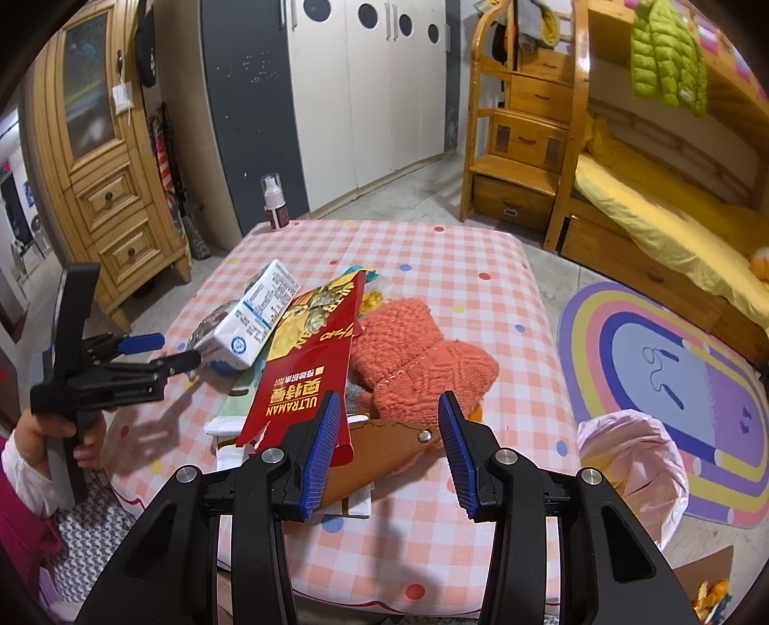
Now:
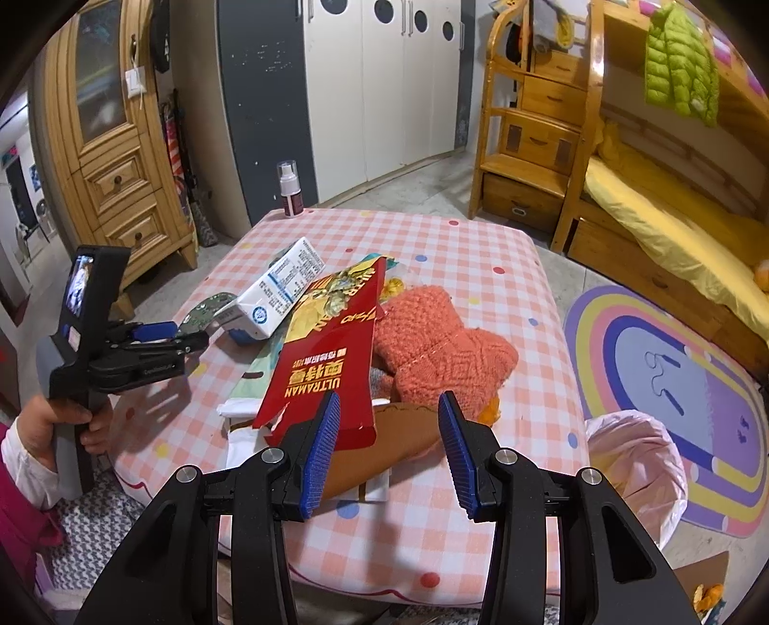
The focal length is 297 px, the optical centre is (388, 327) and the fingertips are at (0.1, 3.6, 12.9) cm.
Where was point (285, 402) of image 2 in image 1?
[267, 420]
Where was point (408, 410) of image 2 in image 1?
[385, 427]
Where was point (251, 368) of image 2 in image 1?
[237, 386]
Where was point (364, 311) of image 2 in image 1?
[342, 327]
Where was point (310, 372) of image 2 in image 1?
[289, 391]
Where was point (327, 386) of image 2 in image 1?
[305, 404]
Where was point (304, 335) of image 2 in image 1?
[285, 353]
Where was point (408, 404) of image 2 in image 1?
[385, 420]
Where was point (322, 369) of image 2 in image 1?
[301, 388]
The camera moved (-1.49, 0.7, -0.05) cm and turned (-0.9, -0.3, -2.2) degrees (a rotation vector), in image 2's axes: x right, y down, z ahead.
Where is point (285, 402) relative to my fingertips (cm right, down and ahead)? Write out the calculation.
In image 1: (267, 420)
Lens distortion: too large to triangulate
Estimated depth: about 17.6 cm
Right of the camera: about -6.5 cm
Down from the camera: about 4.7 cm
From the fingertips = (right, down, depth) - fingertips = (-6.5, 4.7, 17.6) - (0.1, 3.6, 12.9) = (-6.6, 1.1, 4.7) cm
Between the fingers? no
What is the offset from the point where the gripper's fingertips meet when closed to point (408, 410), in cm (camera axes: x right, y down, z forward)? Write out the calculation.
In image 1: (385, 427)
Lens distortion: small
Corrected for the turn = (385, 427) rotated by (0.9, 0.3, 2.2) degrees = (383, 422)
Disparity in x = 383 - 408 = -25 px
Pixels from centre = 383 - 388 = -5 px
Depth = (focal length * move right - pixels from centre * move ahead) / disparity = (297 * (-1.49) - (-5) * (-0.05)) / (-25) = (-442.53 - 0.25) / (-25) = -442.78 / (-25) = 17.7 cm
Right of the camera: about 1.3 cm
Down from the camera: about 5.1 cm
From the fingertips = (right, down, depth) - fingertips = (1.3, 5.1, 17.7) - (0.1, 3.6, 12.9) = (1.2, 1.5, 4.8) cm
Between the fingers? no
